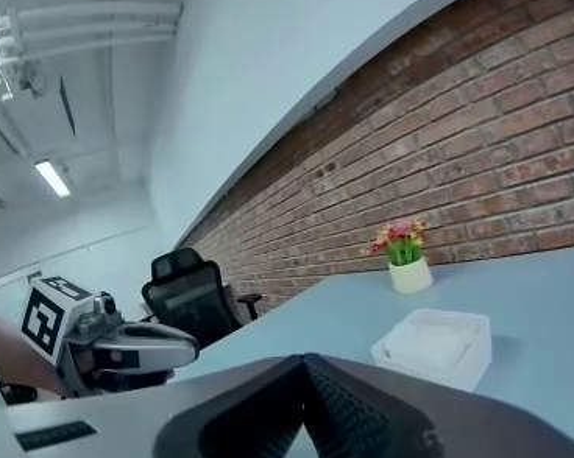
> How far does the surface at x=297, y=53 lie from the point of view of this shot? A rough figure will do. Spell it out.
sixty-nine centimetres
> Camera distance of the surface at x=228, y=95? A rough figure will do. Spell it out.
one hundred nine centimetres
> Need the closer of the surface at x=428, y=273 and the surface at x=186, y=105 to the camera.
the surface at x=428, y=273
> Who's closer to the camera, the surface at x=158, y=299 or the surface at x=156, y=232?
the surface at x=158, y=299
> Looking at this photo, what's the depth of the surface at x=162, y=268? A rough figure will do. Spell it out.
one hundred forty centimetres
